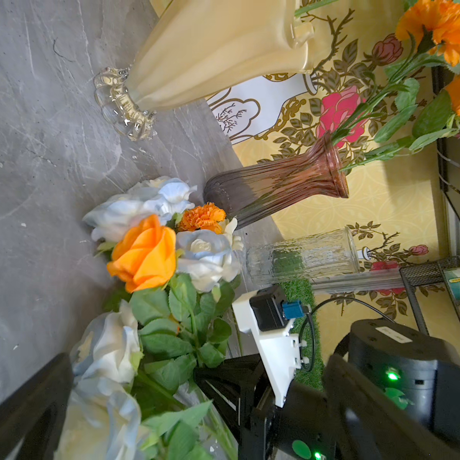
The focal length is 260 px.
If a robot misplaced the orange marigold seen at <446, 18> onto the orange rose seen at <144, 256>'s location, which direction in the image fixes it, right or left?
right
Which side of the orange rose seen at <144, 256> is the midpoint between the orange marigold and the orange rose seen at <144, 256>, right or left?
right
